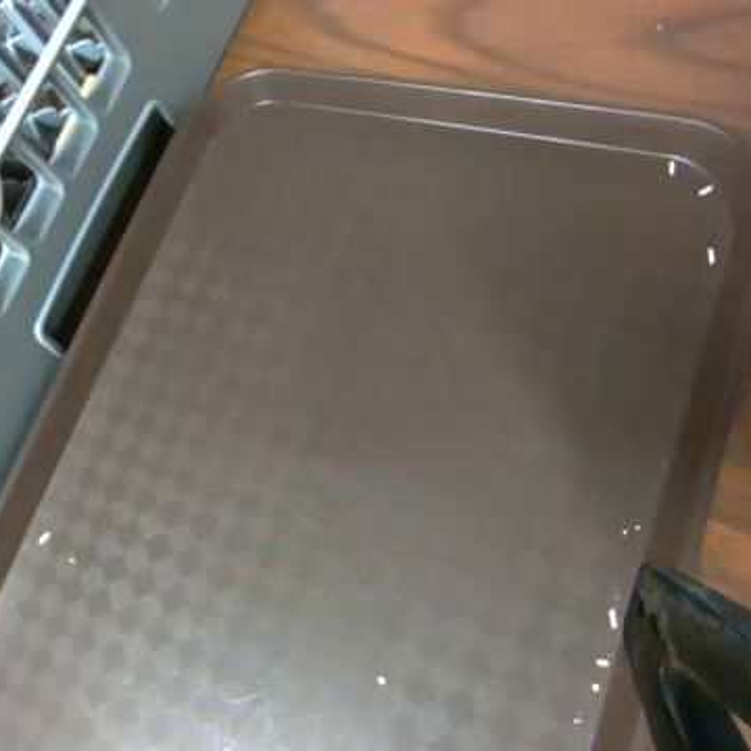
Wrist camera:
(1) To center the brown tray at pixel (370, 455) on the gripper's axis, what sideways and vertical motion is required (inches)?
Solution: The in-plane displacement from the gripper axis to the brown tray at pixel (370, 455) amounts to 1.5 inches right and 3.6 inches down.
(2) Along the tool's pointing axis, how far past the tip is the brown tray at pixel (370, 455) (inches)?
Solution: I'd say 7.6 inches.
